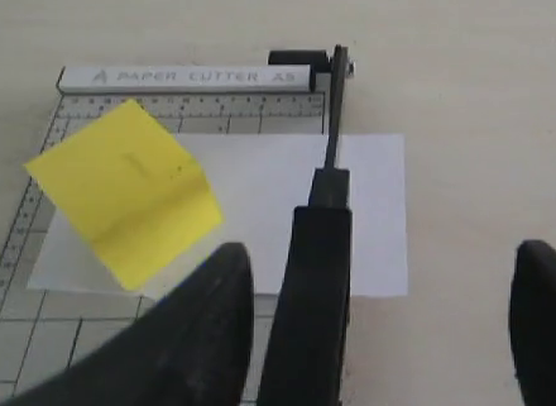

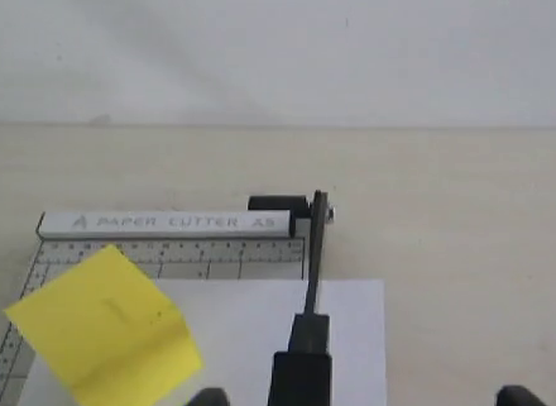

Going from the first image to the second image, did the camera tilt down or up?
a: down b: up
b: up
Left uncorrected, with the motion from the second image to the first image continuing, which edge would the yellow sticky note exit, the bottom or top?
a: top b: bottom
a: top
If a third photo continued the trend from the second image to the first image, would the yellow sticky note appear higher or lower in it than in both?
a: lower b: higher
b: higher
